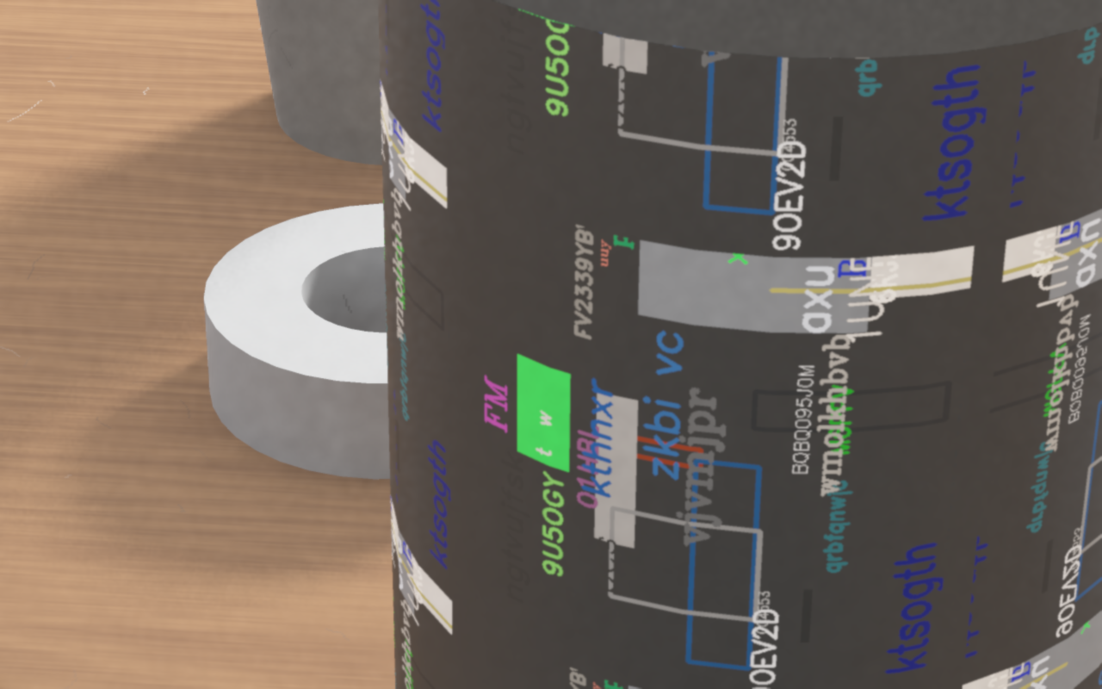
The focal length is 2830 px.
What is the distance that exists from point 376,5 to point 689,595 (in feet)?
0.966

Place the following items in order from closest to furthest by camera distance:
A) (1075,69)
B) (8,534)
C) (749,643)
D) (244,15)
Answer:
(1075,69) < (749,643) < (8,534) < (244,15)

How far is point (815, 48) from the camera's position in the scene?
0.849 feet

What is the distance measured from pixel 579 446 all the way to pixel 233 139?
32.3cm

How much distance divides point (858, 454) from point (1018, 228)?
28mm

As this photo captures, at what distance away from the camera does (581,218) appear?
275 millimetres

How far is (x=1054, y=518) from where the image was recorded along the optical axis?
0.296 meters

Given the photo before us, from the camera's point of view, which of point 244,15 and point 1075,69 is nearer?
point 1075,69

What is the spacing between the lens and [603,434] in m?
0.285

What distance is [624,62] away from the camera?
264mm

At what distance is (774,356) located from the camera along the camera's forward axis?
275 mm

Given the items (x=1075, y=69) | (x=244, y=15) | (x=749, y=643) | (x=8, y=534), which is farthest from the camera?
(x=244, y=15)

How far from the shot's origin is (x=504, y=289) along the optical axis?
0.285 metres

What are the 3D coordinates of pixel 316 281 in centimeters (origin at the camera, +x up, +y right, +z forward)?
(1.1, -4.2, 51.1)

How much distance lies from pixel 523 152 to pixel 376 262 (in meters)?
0.244

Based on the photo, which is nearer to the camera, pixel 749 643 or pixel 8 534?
pixel 749 643

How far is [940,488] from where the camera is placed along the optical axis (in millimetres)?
285

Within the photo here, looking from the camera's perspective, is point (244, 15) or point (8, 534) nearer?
point (8, 534)

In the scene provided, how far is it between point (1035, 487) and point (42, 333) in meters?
0.277

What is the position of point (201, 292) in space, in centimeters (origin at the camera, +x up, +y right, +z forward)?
(1.0, -6.7, 54.1)

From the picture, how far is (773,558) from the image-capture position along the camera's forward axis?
11.29 inches

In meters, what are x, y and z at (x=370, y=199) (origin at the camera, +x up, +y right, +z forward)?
(0.029, -0.037, 0.575)
